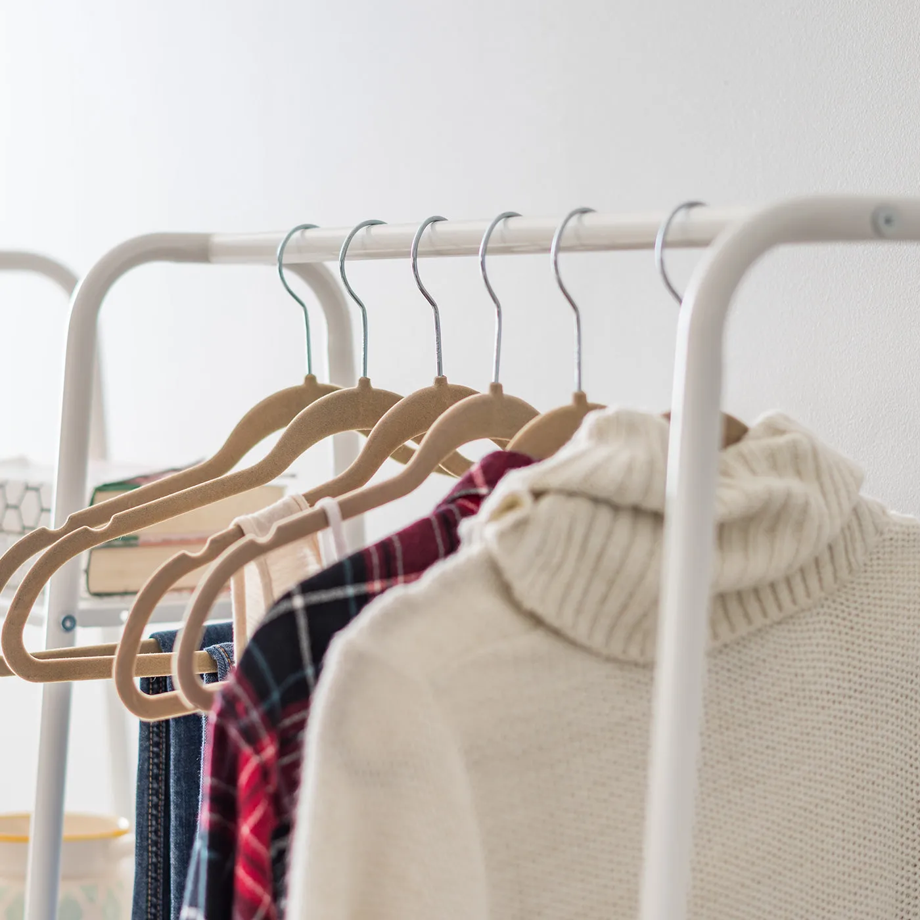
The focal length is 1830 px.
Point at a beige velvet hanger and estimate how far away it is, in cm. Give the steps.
Location: (357, 503)
Opposite edges: (173, 657), (515, 215)
Size in pixels = √((515 − 173)² + (657 − 215)²) = 559 px
Real size ≈ 30.3 cm
Depth = focal length × real size ÷ size in pixels = 1830 × 30.3 ÷ 559 = 99.2 cm
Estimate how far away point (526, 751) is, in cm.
88.5
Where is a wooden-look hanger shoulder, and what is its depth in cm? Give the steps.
Location: (185, 564)
Opposite edges: (116, 674), (447, 382)
Size in pixels = √((447 − 116)² + (674 − 382)²) = 441 px
Real size ≈ 26.1 cm
Depth = focal length × real size ÷ size in pixels = 1830 × 26.1 ÷ 441 = 108.3 cm
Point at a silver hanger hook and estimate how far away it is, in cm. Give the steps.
Location: (566, 291)
Opposite edges: (564, 217), (579, 392)
Size in pixels = √((579 − 564)² + (392 − 217)²) = 176 px
Real size ≈ 9.6 cm
Depth = focal length × real size ÷ size in pixels = 1830 × 9.6 ÷ 176 = 99.8 cm
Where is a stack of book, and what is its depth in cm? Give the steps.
Location: (163, 537)
Opposite edges: (87, 572), (283, 485)
Size in pixels = √((283 − 87)² + (572 − 485)²) = 214 px
Real size ≈ 18.2 cm
Depth = focal length × real size ÷ size in pixels = 1830 × 18.2 ÷ 214 = 155.6 cm
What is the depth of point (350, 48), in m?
2.019
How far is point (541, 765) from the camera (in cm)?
89.0
